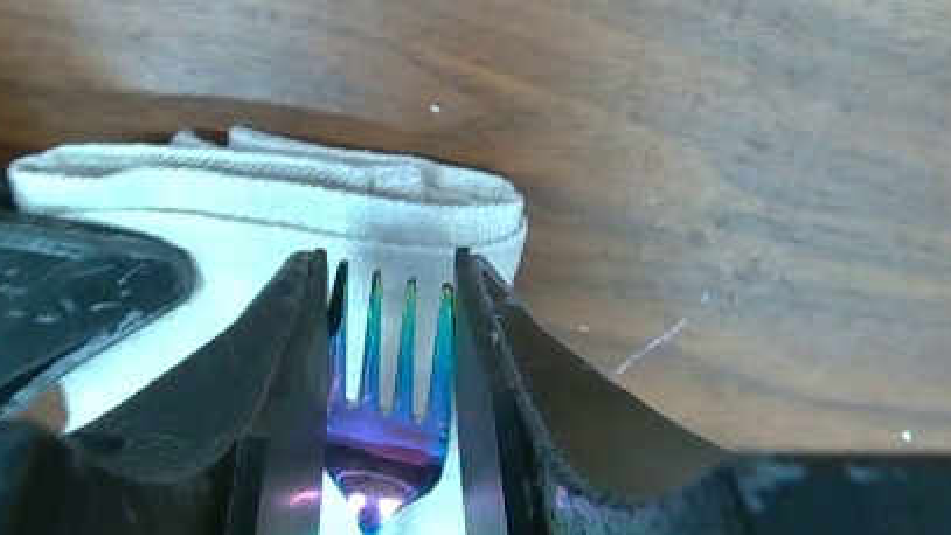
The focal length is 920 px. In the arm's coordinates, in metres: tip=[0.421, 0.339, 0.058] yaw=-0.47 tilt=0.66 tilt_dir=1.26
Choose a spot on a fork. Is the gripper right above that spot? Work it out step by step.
Fork: at (386, 454)
Where the gripper would land: (407, 238)
Offset right in the image ≈ -0.001 m
Offset up in the image ≈ -0.033 m
Image right, in the arm's axes = (cos(yaw), sin(yaw)) = (cos(-0.47), sin(-0.47)) = (0.892, -0.453)
Image up, in the arm's axes = (-sin(yaw), cos(yaw)) = (0.453, 0.892)
Move = offset right · image right + offset up · image up = -0.001 · (0.892, -0.453) + (-0.033) · (0.453, 0.892) = (-0.016, -0.029) m
Target = tip + move = (0.421, 0.339) + (-0.016, -0.029) = (0.405, 0.310) m
Distance to move = √((-0.016)² + (-0.029)²) = 0.033 m
Lined up (within 0.02 m)? 0.033 ≥ 0.02, so no
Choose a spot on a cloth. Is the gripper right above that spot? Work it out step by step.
Cloth: at (260, 197)
Where the gripper would land: (407, 238)
Offset right in the image ≈ -0.027 m
Offset up in the image ≈ 0.007 m
Image right, in the arm's axes = (cos(yaw), sin(yaw)) = (cos(-0.47), sin(-0.47)) = (0.892, -0.453)
Image up, in the arm's axes = (-sin(yaw), cos(yaw)) = (0.453, 0.892)
Move = offset right · image right + offset up · image up = -0.027 · (0.892, -0.453) + 0.007 · (0.453, 0.892) = (-0.021, 0.018) m
Target = tip + move = (0.421, 0.339) + (-0.021, 0.018) = (0.400, 0.357) m
Distance to move = √((-0.021)² + 0.018²) = 0.028 m
Lined up (within 0.02 m)? 0.028 ≥ 0.02, so no
